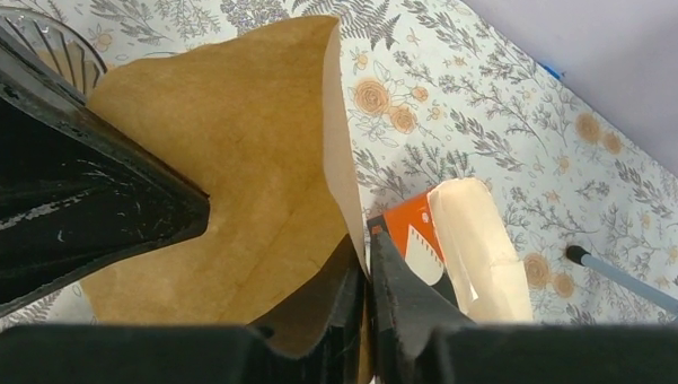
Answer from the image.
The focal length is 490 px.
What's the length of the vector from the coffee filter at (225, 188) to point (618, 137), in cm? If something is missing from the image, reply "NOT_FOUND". About 61.0 cm.
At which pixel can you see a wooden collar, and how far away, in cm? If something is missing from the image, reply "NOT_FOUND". NOT_FOUND
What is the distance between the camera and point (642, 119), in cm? About 58.4 cm.
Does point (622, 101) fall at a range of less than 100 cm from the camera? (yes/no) Yes.
